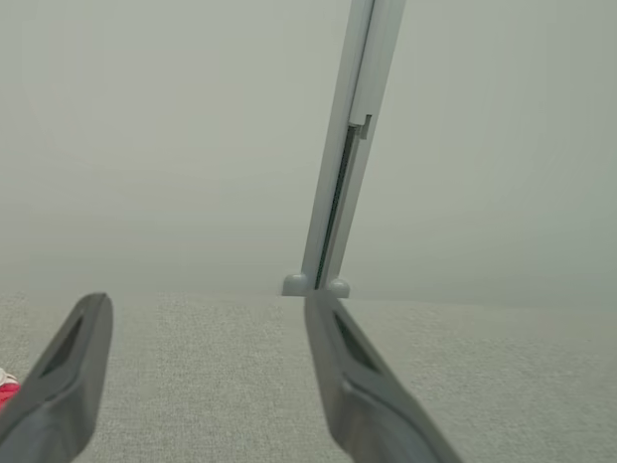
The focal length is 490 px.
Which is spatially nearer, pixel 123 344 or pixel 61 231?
pixel 123 344

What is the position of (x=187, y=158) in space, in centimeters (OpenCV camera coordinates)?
(-17.9, -10.9, 71.7)

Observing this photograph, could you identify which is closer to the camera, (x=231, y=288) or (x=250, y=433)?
(x=250, y=433)

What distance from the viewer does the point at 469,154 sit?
797mm

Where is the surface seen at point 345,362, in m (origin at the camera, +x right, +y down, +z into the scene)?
(0.006, 0.023, 0.087)

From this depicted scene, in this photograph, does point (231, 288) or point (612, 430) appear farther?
point (231, 288)

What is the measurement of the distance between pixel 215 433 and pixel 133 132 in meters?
0.516

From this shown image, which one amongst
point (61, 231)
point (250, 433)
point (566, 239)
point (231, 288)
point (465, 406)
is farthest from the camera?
point (566, 239)

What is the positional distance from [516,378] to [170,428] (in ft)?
0.901

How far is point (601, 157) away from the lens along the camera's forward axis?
846 mm

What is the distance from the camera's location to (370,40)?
71.0 cm

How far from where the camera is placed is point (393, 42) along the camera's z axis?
0.711m

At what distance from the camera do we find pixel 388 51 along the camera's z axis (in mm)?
715

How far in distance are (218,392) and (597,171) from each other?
0.762 m

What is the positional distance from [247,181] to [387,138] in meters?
0.214

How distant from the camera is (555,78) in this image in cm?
78.0

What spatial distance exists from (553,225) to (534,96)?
220 millimetres

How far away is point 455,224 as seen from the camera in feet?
2.760

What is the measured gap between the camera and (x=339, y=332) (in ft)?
0.316

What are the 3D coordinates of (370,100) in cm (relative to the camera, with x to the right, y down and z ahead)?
(8.4, -18.4, 73.8)

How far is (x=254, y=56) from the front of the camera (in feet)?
2.251

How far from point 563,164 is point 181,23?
2.009 feet

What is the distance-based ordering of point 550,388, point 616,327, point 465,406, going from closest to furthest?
1. point 465,406
2. point 550,388
3. point 616,327
